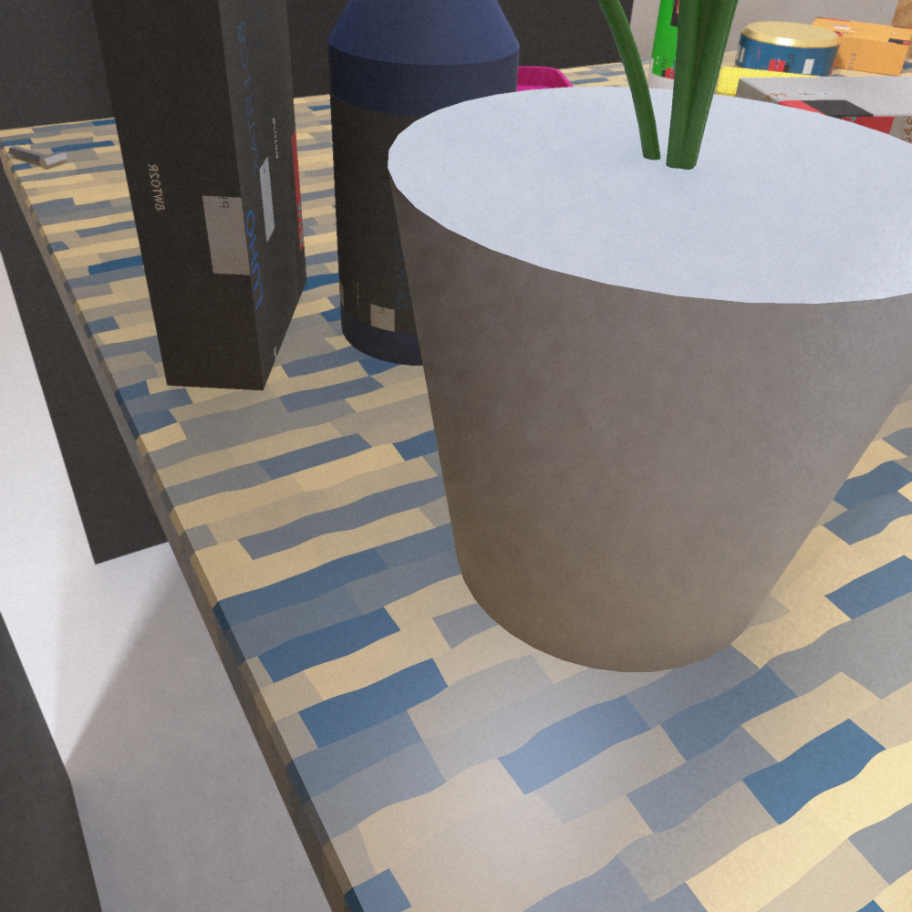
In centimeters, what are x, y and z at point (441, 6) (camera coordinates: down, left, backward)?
(-14.8, 0.5, -28.5)

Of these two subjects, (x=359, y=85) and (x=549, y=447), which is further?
(x=359, y=85)

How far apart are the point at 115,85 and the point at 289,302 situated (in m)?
0.122

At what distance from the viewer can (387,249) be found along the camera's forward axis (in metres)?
0.327

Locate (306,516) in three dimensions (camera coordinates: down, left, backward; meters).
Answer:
(0.020, 0.048, -0.280)

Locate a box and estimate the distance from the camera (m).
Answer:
(868, 46), 0.783 m

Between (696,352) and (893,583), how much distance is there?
15.6cm

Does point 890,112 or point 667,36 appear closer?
point 890,112

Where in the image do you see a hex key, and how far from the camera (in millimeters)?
[38, 157], 518 millimeters

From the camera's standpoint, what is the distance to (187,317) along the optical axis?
0.318 metres

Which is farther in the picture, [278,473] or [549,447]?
[278,473]

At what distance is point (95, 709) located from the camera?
1035 millimetres

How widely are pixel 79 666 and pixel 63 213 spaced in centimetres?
78.0

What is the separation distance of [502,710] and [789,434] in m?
0.103

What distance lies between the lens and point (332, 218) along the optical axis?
476 millimetres

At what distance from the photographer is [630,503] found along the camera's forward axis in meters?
0.185

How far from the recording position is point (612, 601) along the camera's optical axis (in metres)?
0.211

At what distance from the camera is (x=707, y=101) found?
18.7 centimetres

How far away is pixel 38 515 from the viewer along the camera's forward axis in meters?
1.304
